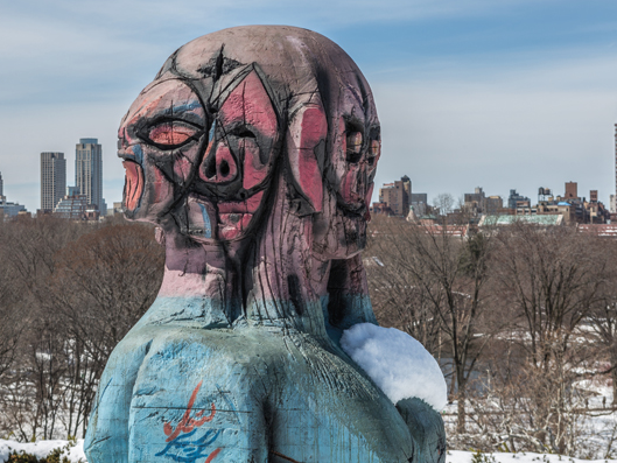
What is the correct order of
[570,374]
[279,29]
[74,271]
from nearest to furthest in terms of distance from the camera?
1. [279,29]
2. [570,374]
3. [74,271]

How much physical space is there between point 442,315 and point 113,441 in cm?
2724

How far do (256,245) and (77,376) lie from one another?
23830 millimetres

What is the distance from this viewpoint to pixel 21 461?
9.79 metres

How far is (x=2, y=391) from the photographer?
81.5 ft

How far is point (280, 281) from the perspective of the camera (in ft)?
10.2

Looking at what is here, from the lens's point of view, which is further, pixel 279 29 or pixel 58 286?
pixel 58 286

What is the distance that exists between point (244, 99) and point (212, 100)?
0.13 metres

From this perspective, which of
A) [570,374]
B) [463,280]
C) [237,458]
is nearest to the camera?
[237,458]

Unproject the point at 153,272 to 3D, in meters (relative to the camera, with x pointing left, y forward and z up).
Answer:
(5.63, 27.30, -1.48)

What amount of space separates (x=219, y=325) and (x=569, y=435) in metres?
18.1

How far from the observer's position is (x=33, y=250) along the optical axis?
40.6 m

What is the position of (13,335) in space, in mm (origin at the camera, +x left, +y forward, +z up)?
(9779, 24755, -3443)

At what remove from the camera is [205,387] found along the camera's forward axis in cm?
278

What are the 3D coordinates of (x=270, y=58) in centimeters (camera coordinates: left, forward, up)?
(16, 308, 70)

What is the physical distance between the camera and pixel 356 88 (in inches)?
128

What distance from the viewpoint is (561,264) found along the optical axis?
28.4 meters

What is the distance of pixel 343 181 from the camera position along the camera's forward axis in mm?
3183

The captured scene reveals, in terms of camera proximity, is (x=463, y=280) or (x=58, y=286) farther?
(x=463, y=280)

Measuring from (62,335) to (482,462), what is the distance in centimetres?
1940

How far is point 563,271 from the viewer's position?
95.2ft

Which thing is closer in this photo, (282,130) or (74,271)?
(282,130)

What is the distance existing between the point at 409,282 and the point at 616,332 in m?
8.43
